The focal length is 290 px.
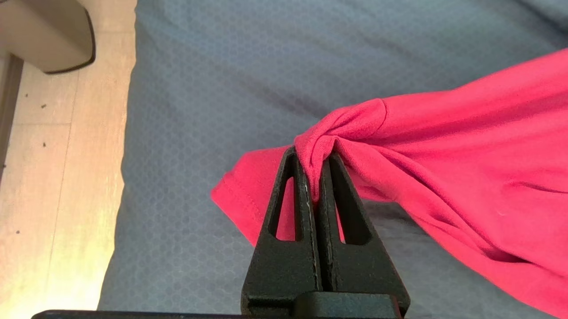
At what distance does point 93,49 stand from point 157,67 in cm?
84.2

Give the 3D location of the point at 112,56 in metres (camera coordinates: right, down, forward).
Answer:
(-0.532, -0.327, 0.889)

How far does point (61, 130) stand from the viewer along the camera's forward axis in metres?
0.85

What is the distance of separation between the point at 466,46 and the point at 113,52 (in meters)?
0.96

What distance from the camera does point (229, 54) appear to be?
0.842 feet

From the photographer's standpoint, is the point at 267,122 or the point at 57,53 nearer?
the point at 267,122

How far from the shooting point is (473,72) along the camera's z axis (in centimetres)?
26.0

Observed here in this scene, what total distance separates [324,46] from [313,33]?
16mm

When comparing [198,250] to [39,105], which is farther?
[39,105]

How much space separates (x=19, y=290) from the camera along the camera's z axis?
2.545 feet

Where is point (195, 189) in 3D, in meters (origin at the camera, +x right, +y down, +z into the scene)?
(-0.072, 0.022, 0.234)

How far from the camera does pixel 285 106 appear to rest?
0.25 meters

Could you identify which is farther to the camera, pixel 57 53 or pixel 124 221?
pixel 57 53

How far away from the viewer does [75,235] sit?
800 millimetres

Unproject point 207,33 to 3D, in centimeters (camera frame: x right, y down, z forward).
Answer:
(-7.0, -11.7, 26.2)

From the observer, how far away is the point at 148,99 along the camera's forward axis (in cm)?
25.8

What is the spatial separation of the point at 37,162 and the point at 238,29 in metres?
0.89

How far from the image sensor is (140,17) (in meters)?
0.28

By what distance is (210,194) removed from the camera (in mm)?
228

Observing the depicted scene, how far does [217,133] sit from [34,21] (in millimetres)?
795

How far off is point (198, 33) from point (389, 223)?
0.23m
